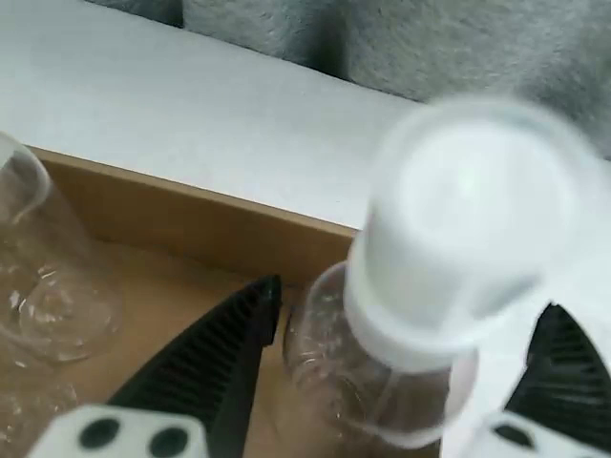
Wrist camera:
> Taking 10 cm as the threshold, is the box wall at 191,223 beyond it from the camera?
yes
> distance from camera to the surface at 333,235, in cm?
Somewhere near 16 cm.
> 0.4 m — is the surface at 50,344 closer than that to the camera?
yes
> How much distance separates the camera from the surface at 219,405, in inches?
I'd estimate 3 in.
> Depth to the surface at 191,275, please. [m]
Depth: 0.20 m.
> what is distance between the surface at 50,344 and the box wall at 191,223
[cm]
Best guess: 7 cm.
